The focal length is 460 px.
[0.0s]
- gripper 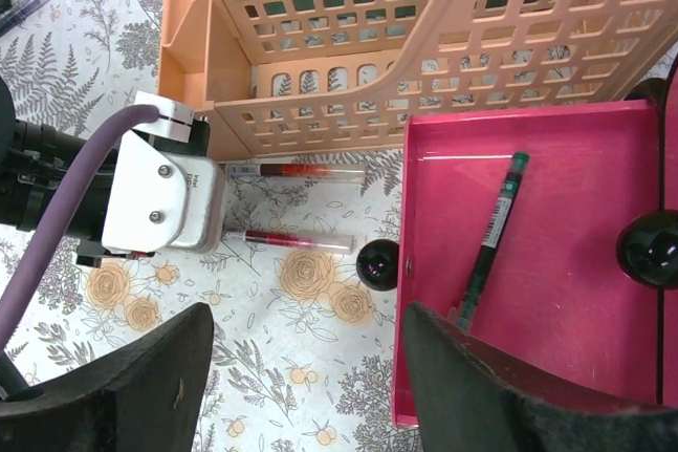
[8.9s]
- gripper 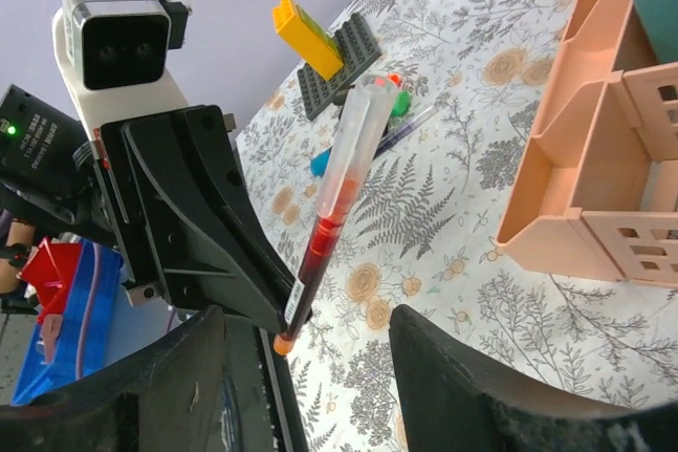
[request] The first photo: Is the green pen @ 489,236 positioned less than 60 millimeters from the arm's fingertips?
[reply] no
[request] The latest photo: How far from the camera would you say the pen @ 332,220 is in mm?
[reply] Estimated at 145 millimeters.
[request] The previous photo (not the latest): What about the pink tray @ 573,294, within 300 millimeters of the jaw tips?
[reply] yes
